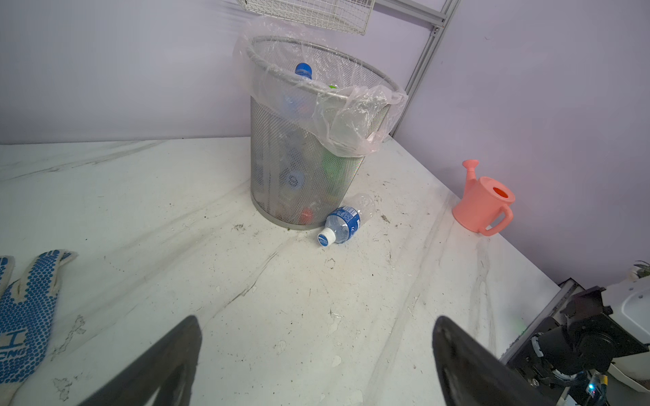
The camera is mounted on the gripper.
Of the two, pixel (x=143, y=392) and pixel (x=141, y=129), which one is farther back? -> Pixel (x=141, y=129).
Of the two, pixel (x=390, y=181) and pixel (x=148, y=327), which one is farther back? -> Pixel (x=390, y=181).
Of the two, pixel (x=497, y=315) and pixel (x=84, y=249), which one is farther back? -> Pixel (x=497, y=315).
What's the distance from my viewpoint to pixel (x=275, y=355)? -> 32.9 cm.
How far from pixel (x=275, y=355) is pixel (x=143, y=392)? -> 30.8 cm.
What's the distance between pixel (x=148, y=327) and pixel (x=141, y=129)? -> 47.2 cm.
